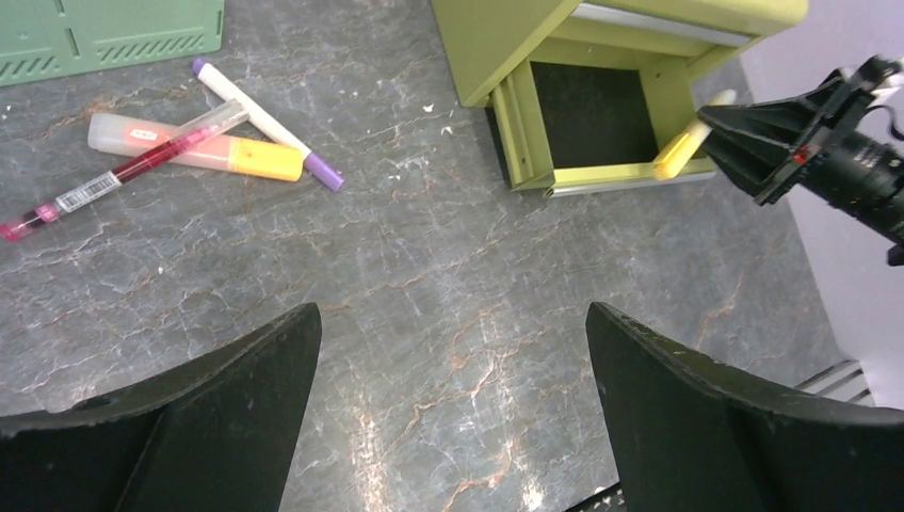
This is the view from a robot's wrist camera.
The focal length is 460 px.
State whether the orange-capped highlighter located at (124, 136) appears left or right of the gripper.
Left
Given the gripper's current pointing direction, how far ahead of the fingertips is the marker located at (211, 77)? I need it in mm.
206 mm
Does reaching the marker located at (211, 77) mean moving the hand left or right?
Left
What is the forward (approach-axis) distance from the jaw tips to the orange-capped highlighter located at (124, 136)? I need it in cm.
14.4 cm
